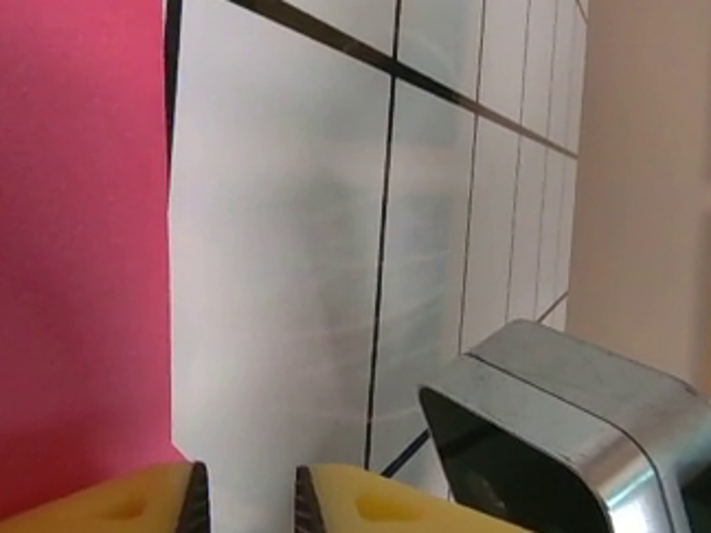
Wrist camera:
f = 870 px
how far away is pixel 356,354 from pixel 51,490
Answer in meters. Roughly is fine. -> Around 0.11 m
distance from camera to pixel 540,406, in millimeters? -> Around 134 mm
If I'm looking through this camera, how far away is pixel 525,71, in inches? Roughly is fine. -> Around 15 in
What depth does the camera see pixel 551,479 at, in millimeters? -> Around 128 mm
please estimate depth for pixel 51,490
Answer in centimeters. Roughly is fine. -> Around 9 cm
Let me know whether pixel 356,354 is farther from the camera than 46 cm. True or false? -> False
